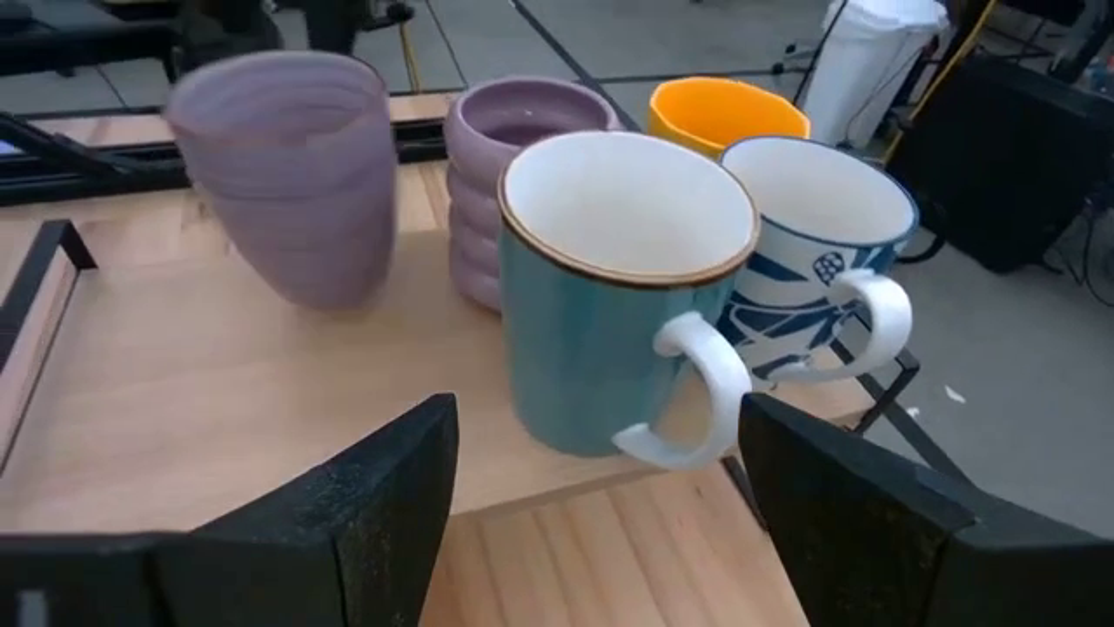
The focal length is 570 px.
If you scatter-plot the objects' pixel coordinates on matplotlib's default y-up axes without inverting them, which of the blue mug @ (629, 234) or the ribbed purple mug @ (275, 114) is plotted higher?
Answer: The blue mug.
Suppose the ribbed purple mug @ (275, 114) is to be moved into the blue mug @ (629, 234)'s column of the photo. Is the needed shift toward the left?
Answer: No.
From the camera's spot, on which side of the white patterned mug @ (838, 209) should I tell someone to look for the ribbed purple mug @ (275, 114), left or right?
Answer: Left.
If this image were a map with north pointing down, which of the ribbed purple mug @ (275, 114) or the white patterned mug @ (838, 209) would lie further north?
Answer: The white patterned mug.
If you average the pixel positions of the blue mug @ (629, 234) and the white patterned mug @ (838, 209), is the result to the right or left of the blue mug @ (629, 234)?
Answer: Right.
